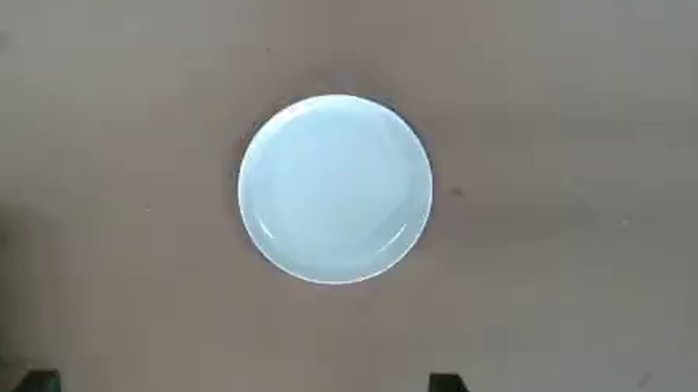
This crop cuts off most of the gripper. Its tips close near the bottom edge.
How far across, left or right, is the plate near [333, 172] from the jaws, in inches? Answer in JSON. Count right as positive. -> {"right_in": 2.0}
Camera distance of the plate near [333, 172], in inches? Answer in JSON. -> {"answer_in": 23.5}
